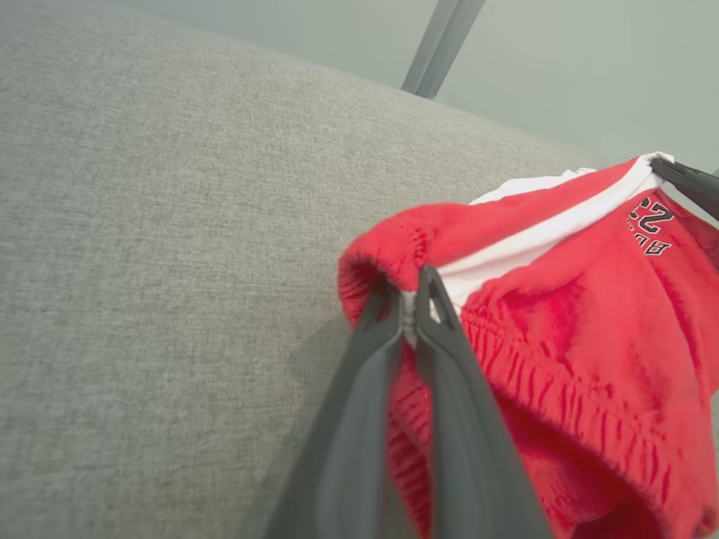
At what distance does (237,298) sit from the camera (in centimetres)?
13.4

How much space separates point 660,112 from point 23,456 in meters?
1.08

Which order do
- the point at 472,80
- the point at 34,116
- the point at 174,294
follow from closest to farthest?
the point at 174,294 → the point at 34,116 → the point at 472,80

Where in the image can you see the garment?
(592, 337)

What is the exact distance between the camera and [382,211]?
186 millimetres

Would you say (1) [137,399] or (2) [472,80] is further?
(2) [472,80]

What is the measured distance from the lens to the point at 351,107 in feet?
0.82

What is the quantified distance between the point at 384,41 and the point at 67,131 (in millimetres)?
525

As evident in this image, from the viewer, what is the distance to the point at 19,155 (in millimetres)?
143

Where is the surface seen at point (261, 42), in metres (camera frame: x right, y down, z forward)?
(-0.142, -0.333, 0.533)

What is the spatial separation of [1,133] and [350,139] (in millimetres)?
156

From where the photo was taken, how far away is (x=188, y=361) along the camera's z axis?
117mm

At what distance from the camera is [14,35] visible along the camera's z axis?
0.19 meters

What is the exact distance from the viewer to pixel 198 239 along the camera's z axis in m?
0.14

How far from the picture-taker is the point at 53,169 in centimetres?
14.4

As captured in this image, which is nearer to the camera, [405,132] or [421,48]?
[405,132]

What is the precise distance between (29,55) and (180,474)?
21.0 centimetres

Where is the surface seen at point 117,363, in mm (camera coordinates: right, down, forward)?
(-69, 27, 111)
